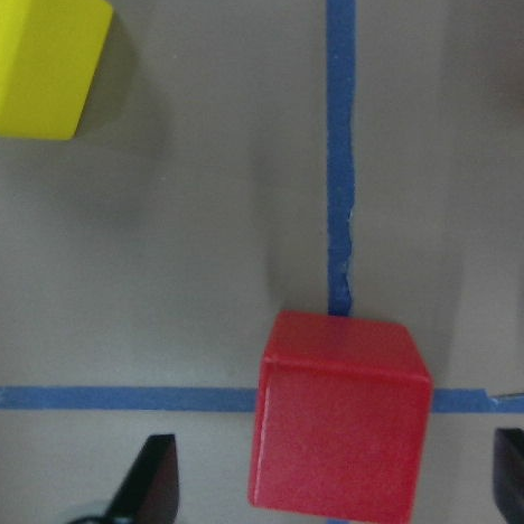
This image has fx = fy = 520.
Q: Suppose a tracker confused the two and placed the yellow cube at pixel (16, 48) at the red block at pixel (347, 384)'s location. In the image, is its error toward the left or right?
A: Right.
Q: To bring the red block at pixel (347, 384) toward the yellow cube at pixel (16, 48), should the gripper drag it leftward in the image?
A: Yes.
